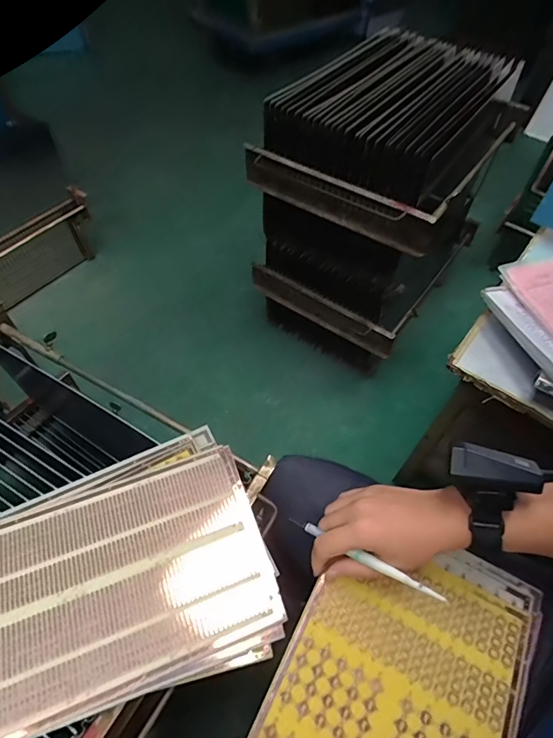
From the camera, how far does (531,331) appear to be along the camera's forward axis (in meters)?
0.569

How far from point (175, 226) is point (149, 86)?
420 mm

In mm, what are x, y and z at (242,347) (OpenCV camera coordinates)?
(-95, -62, 1215)

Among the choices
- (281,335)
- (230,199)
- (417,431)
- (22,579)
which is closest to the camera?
(22,579)

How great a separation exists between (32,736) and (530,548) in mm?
458

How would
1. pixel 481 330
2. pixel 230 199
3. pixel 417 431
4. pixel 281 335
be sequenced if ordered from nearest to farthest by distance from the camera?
pixel 481 330, pixel 417 431, pixel 281 335, pixel 230 199

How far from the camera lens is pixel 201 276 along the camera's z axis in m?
1.542

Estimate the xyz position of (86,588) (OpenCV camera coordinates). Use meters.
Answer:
(-0.192, 0.221, 0.433)

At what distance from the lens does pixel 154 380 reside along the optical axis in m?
1.136

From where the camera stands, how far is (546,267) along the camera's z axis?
0.622m

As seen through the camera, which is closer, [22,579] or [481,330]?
[22,579]

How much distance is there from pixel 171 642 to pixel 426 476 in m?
0.653

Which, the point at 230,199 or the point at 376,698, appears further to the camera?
the point at 230,199

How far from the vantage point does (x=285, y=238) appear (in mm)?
998

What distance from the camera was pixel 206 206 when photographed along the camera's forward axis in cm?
145.3

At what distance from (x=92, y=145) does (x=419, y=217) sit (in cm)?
124.7

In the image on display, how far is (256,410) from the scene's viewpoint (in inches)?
43.21

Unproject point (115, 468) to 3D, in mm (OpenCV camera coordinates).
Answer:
(-195, 121, 520)

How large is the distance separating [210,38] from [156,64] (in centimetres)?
50.9

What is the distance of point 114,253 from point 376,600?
150.0cm

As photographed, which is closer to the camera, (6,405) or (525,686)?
(525,686)

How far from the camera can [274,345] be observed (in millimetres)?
1239

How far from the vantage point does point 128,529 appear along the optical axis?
469 mm
